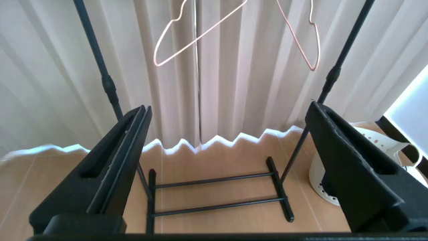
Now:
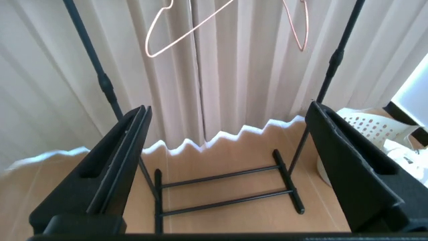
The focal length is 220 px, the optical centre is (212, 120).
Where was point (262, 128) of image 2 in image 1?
[258, 137]
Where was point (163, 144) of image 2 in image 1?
[159, 143]
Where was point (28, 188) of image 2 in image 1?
[21, 181]
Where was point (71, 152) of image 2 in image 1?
[67, 148]
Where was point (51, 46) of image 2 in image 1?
[56, 43]
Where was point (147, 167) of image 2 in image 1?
[142, 166]
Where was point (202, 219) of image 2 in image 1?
[193, 222]
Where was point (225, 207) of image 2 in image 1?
[217, 211]
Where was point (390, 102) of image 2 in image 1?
[382, 117]
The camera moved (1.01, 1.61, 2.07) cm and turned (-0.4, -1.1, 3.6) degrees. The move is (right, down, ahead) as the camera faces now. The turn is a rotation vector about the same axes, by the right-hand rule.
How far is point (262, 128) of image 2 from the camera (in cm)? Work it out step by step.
Match in image 1: (258, 137)
Lens distortion: small
Corrected for the turn = (258, 137) rotated by (0.4, 1.1, -3.6) degrees = (263, 132)
Disparity in y = 132 − 128 = 4 px, too small to triangulate
Estimated depth ≈ 155.4 cm
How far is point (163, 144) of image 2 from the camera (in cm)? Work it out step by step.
Match in image 1: (159, 143)
Lens distortion: small
Corrected for the turn = (159, 143) rotated by (0.4, 1.1, -3.6) degrees = (165, 144)
Disparity in x = 165 − 163 = 2 px, too small to triangulate
Estimated depth ≈ 151.8 cm
